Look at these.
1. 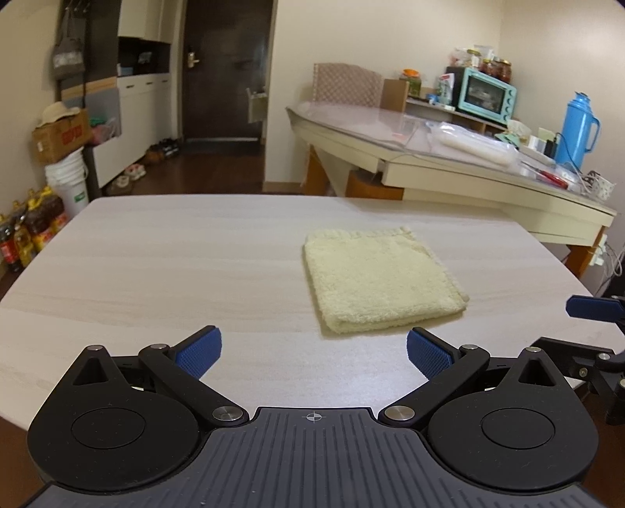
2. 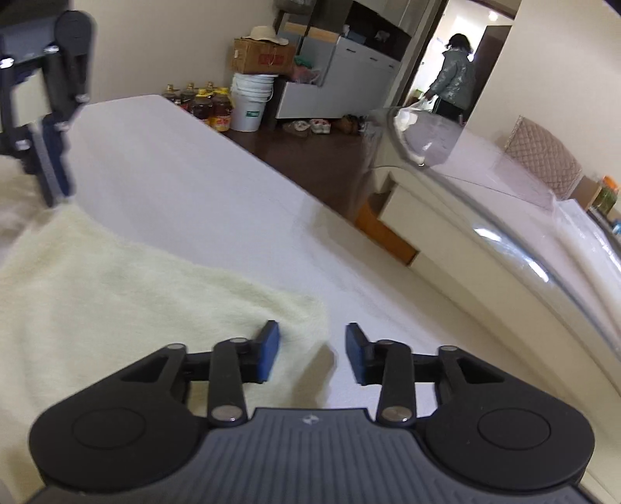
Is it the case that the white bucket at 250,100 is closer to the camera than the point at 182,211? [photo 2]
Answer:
no
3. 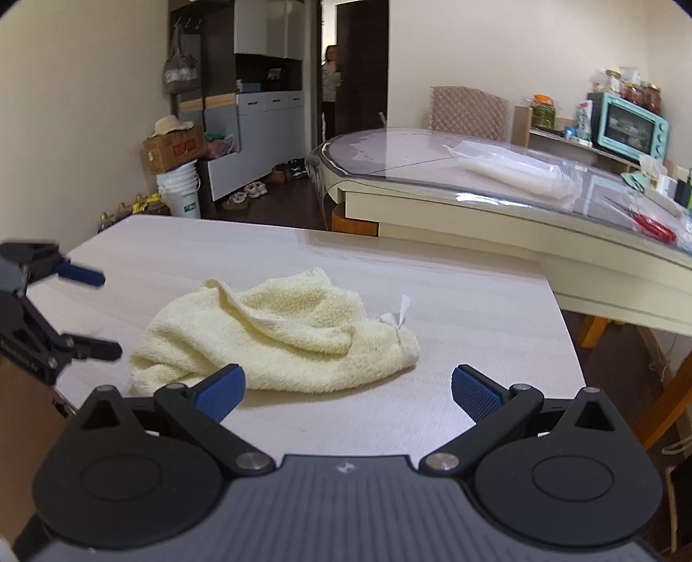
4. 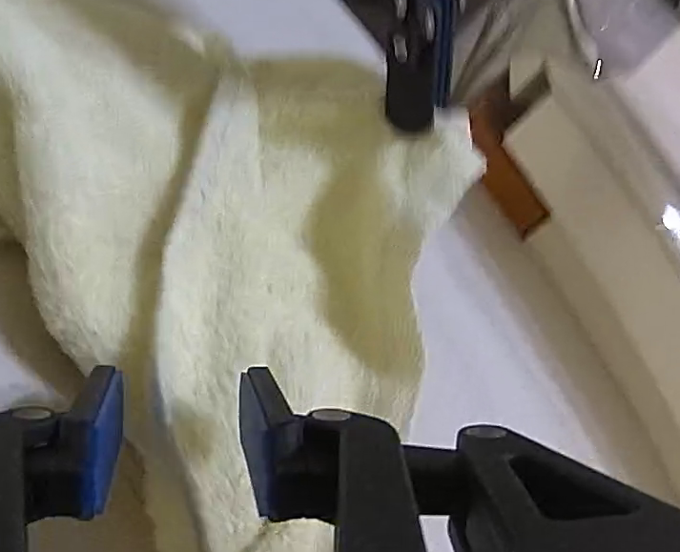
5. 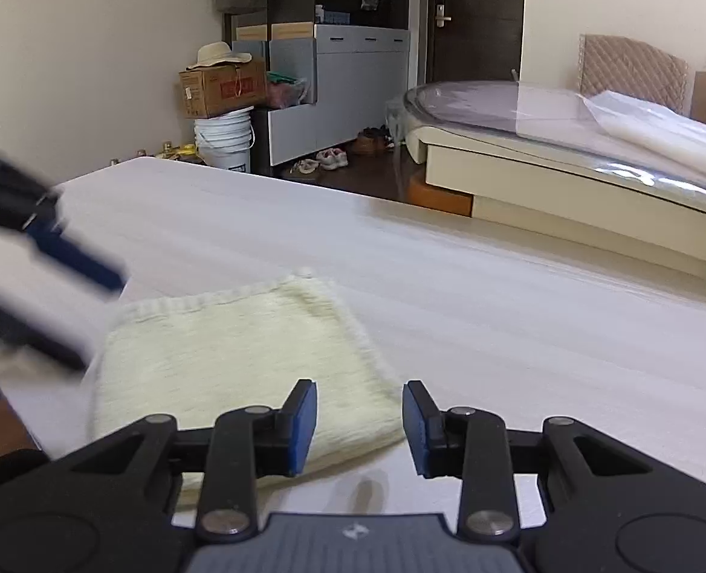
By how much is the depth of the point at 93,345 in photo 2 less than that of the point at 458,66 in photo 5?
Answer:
2.771m
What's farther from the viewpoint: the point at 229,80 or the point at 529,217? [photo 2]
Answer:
the point at 229,80
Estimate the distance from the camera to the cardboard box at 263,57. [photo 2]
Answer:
1.444m
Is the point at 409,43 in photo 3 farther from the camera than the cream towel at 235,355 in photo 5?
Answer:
yes
